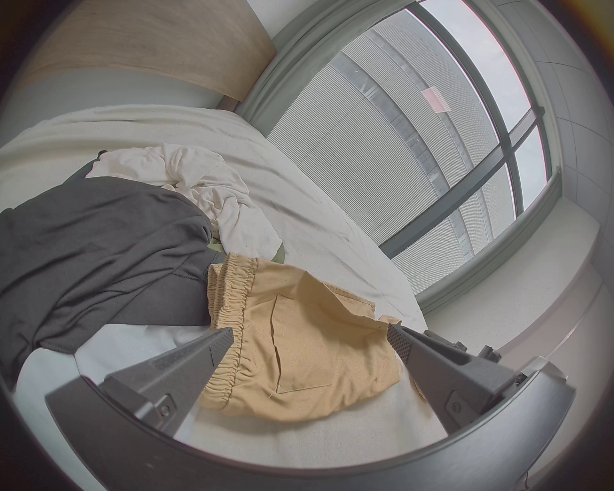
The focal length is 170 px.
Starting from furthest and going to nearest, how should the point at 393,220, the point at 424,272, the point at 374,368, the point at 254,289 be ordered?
the point at 424,272, the point at 393,220, the point at 374,368, the point at 254,289

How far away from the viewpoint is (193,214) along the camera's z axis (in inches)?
7.14

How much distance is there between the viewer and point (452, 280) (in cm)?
132.1

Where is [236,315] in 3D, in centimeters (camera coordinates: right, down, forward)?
(-6.7, 6.8, 14.5)

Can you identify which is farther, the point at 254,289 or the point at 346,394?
the point at 346,394

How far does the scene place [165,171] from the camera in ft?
0.594

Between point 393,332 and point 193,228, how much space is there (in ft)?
0.703

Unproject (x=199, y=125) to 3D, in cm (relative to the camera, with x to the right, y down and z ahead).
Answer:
(-35.6, -40.3, 41.3)

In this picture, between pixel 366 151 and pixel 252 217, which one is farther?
pixel 366 151

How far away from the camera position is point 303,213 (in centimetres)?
54.3

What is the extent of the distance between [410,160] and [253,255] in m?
1.357

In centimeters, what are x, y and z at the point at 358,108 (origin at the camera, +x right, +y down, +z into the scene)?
(34.5, -91.3, 87.5)

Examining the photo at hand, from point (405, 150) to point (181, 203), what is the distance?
1.379 meters

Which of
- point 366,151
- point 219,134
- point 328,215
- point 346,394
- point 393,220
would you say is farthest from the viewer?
point 393,220

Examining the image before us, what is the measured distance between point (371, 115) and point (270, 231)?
1.147 meters

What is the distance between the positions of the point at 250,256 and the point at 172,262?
118mm

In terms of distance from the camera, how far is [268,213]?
40.3cm

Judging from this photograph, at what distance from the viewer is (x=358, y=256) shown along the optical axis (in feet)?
2.313

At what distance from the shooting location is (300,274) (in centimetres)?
22.6

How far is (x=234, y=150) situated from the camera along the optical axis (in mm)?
476

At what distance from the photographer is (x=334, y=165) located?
43.31 inches

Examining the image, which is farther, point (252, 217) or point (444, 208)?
point (444, 208)

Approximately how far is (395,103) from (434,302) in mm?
1916
